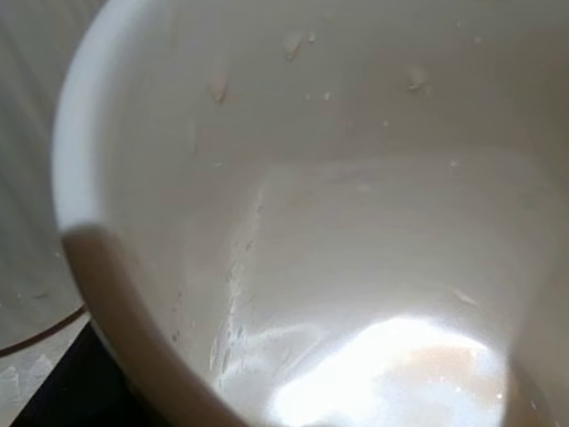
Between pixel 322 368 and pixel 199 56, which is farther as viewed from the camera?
pixel 322 368

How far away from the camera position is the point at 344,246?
163mm

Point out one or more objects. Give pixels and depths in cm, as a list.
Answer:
- small smooth white handleless cup [526, 235]: 15.4 cm

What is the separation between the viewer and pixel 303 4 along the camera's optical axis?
0.12 metres

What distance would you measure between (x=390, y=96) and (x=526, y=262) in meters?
0.05

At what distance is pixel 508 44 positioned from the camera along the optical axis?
128mm

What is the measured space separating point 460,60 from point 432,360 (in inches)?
3.09

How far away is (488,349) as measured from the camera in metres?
0.17

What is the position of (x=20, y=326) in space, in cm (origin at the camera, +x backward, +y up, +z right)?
(-17.6, -2.7, -6.2)

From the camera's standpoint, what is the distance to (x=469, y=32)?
0.423ft

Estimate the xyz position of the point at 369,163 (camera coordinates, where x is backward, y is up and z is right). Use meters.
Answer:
(-0.150, 0.010, 0.018)

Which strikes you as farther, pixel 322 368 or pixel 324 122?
pixel 322 368

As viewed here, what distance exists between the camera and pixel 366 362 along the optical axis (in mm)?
178

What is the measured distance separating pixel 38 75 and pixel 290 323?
0.249ft

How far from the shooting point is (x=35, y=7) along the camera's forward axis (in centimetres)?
13.0

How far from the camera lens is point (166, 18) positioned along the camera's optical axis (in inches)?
4.01

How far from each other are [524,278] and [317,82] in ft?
0.22

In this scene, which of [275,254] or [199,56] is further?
[275,254]
